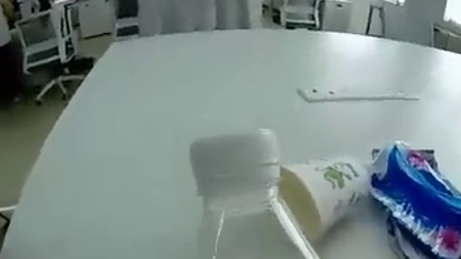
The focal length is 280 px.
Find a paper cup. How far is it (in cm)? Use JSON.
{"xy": [319, 188], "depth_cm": 21.3}
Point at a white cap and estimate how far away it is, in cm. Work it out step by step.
Position in the image: (247, 158)
Edge pixels: (193, 168), (279, 153)
Apparent size = √((279 - 193)² + (168 - 153)²) = 87 px
True size ≈ 2.7 cm
Distance = focal length × true size / apparent size = 280 × 2.7 / 87 = 8.7 cm
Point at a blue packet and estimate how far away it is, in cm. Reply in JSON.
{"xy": [431, 212], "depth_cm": 24.1}
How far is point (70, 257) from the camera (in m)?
0.202
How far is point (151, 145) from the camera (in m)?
0.342
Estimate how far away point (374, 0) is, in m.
3.034
